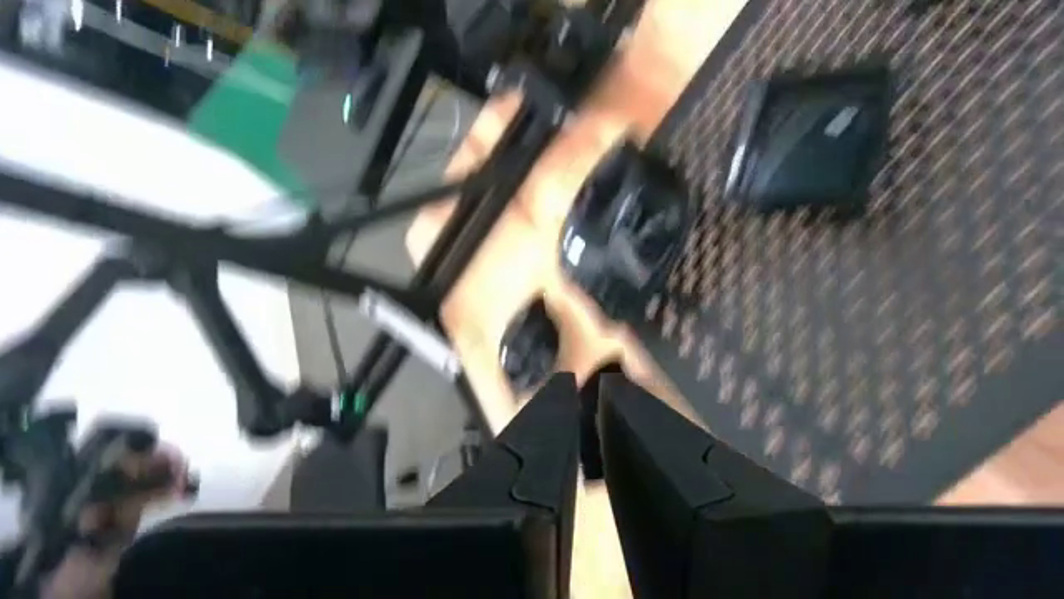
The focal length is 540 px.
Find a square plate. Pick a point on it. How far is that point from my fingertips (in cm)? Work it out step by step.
Where the fingertips would meet: pixel (594, 393), depth ~ 10.9 cm
Square plate: pixel (817, 137), depth ~ 23.8 cm
Ahead = object depth - fingertip depth = 23.8 - 10.9 = 12.9 cm
Right of the fingertips ~ 11.1 cm
Down from the fingertips ~ -9.1 cm
Total distance = sqrt(ahead**2 + right**2 + down**2) = sqrt(12.9**2 + 11.1**2 + (-9.1)**2) = 19.3 cm
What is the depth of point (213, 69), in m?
3.125
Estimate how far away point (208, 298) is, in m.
0.683
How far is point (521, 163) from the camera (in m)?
0.662
